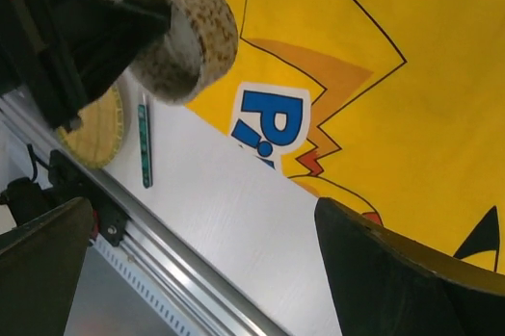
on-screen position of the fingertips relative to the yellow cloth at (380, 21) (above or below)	below
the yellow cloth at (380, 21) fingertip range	230 mm
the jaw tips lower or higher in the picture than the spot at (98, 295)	higher
